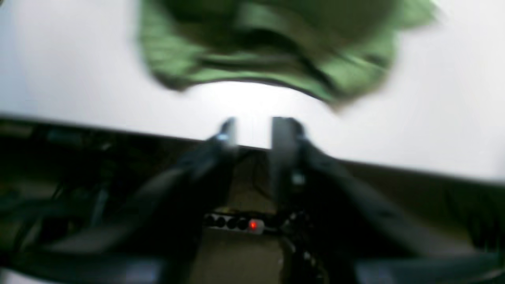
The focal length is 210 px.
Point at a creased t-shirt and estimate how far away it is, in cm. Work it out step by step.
Pixel: (311, 45)
Edge pixels: (143, 51), (394, 51)
Size in the image = 394 - 143 = 251 px
Real size ≈ 23.5 cm
Distance = focal length × real size / size in the image = 210 × 23.5 / 251 = 19.7 cm
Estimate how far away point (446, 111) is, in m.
0.20
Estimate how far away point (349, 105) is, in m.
0.20
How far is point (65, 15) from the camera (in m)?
0.23
